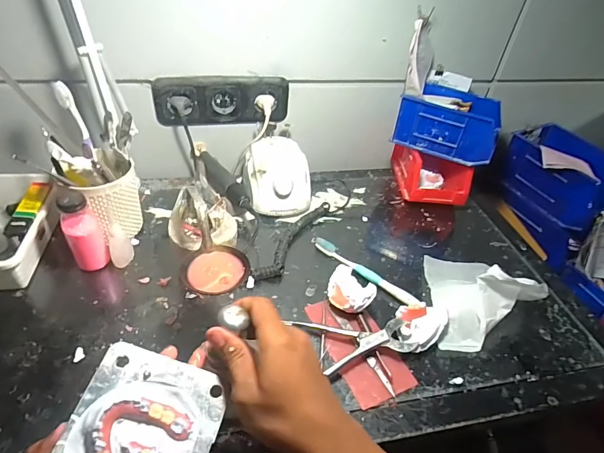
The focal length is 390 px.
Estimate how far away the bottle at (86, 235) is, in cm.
49.7
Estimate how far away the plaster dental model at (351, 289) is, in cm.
51.1
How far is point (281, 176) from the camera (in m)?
0.628
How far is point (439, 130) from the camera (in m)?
0.616
